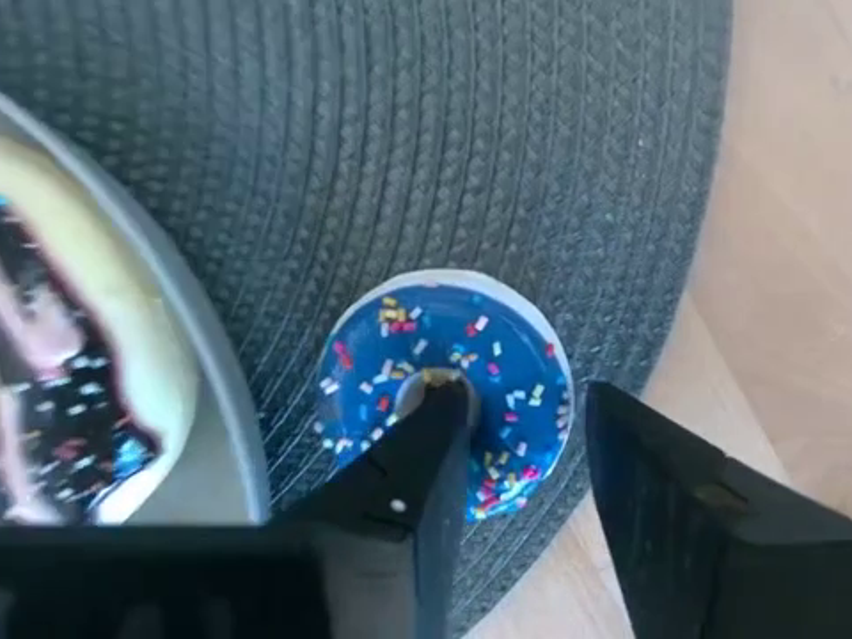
Q1. If you tore the picture into two strips with a vertical tear separating the blue mini donut at (439,320) from the chocolate donut at (57,389), which strip would the blue mini donut at (439,320) be on, the right or left strip?
A1. right

Q2. If this photo were flipped left-to-right, on which side would the chocolate donut at (57,389) appear, left or right?
A2. right

